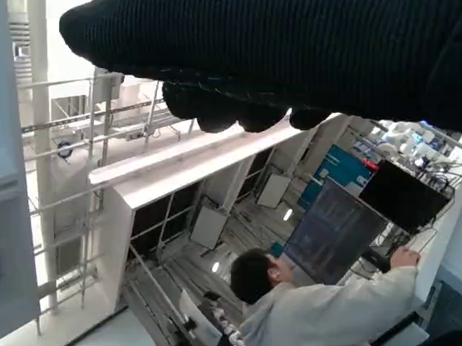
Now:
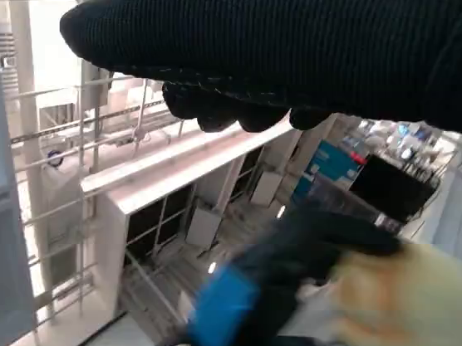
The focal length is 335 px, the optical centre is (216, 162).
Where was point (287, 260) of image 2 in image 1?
moved
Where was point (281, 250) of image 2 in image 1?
moved
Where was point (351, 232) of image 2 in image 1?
moved
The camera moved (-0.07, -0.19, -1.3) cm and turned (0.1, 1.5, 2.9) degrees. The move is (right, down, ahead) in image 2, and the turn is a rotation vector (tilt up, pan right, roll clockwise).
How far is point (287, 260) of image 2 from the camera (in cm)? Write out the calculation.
Same point in image 1: it moved, so can't triangulate
Depth by eye ≈ 14.7 cm
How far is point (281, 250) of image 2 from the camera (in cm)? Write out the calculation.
Same point in image 1: it moved, so can't triangulate
Depth by eye ≈ 14.8 cm
